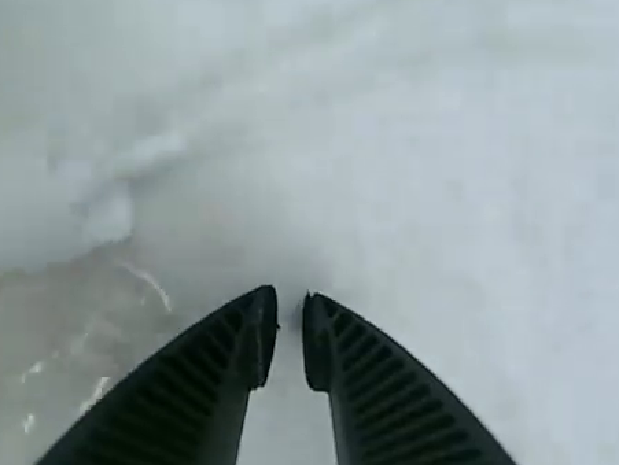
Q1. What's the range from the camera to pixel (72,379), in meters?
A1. Around 0.153 m.

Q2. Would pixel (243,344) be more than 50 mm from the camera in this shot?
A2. Yes.

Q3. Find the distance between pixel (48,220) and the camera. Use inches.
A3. Around 5.4 in.

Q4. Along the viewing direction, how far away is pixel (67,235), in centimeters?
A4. Around 14.0 cm.

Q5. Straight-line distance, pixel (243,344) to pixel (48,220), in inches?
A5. Around 2.2 in.

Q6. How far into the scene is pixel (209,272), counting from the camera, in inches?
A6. Around 6.1 in.

